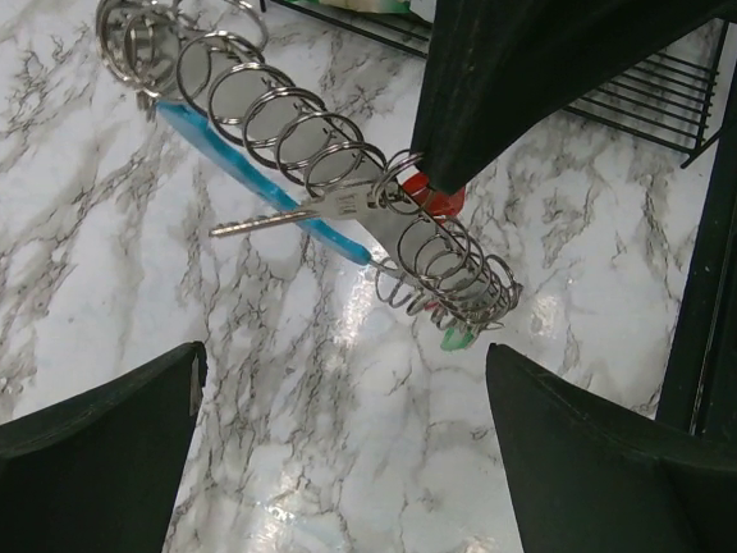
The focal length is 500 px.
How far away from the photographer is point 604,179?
0.448 metres

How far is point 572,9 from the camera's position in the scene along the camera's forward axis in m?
0.097

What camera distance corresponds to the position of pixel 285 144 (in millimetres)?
125

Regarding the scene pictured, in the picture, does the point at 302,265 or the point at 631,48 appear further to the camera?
the point at 302,265

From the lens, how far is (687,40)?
1.622 ft

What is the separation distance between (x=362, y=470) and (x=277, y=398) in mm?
84

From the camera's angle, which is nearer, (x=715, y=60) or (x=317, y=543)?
(x=317, y=543)

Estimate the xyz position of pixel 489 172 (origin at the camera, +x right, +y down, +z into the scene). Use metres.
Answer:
(0.107, -0.092, 0.448)

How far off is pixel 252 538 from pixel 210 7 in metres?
0.483

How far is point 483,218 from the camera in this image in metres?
0.433

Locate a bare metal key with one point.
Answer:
(274, 218)

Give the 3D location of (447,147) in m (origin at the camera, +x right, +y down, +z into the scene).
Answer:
(0.018, -0.030, 0.117)

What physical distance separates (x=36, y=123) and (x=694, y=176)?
0.596 m

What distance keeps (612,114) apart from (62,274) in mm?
504

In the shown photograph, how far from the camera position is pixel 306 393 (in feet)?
1.251

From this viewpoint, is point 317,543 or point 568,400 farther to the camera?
point 317,543

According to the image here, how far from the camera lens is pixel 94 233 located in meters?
0.419

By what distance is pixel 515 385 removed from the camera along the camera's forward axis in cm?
12.3
